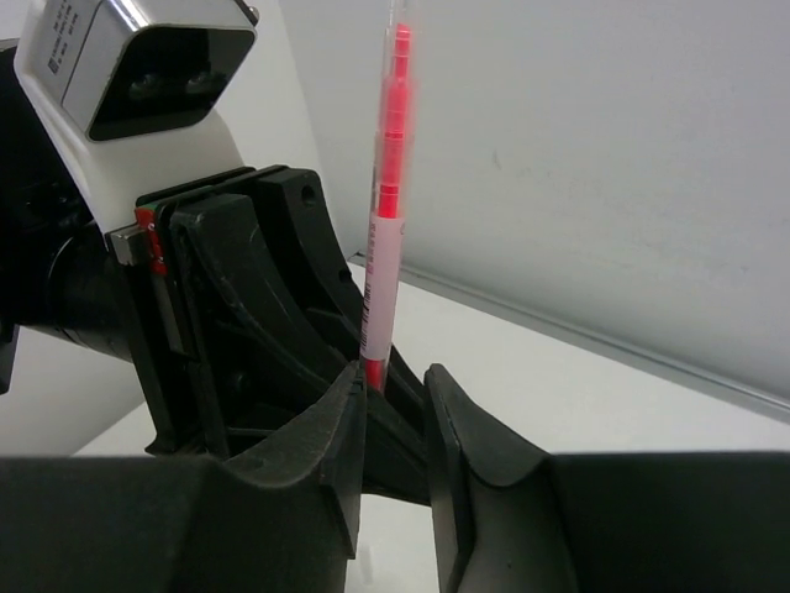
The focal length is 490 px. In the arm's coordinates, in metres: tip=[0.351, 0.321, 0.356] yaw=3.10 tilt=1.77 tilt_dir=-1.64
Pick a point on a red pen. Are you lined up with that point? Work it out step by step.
Red pen: pixel (396, 116)
Going straight down, the gripper lands at: (403, 413)
Error right in the picture ≈ 0.012 m
Error up in the picture ≈ 0.015 m
Picture right, in the arm's axes = (cos(yaw), sin(yaw)) = (cos(3.10), sin(3.10)) = (-0.999, 0.042)
Picture up, in the arm's axes = (-sin(yaw), cos(yaw)) = (-0.042, -0.999)
Move = error right × picture right + error up × picture up = 0.012 × (-0.999, 0.042) + 0.015 × (-0.042, -0.999) = (-0.013, -0.014) m
Target = tip + move = (0.351, 0.321) + (-0.013, -0.014) = (0.338, 0.307) m
Length of the move = √((-0.013)² + (-0.014)²) = 0.019 m
Lined up (within 0.02 m)? 0.019 < 0.02, so yes
